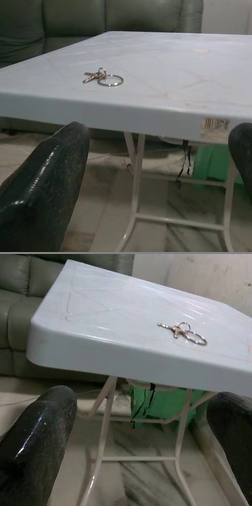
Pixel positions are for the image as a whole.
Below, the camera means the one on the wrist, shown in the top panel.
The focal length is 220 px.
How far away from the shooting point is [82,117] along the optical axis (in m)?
0.31

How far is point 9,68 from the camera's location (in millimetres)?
430

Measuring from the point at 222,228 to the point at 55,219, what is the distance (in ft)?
2.81

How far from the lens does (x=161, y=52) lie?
555 millimetres

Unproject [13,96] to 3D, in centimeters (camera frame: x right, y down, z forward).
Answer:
(-15.8, -4.2, 32.6)

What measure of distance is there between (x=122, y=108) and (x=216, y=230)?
82.2 centimetres

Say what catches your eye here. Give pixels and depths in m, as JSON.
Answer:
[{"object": "keys", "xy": [103, 77], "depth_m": 0.361}]

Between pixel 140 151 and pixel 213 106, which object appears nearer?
pixel 213 106

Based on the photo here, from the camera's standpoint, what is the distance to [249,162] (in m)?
0.08

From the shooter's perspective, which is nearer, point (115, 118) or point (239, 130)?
point (239, 130)

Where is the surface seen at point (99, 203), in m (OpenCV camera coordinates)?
(-0.121, 0.352, 1.030)

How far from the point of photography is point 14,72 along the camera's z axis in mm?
406

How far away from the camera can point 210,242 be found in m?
0.84

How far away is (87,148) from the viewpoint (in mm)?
98

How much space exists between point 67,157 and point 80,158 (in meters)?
0.01

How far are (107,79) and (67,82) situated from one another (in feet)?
0.20

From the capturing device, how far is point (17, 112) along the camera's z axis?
0.34m

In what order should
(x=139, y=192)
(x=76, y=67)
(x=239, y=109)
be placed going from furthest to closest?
(x=139, y=192) > (x=76, y=67) > (x=239, y=109)
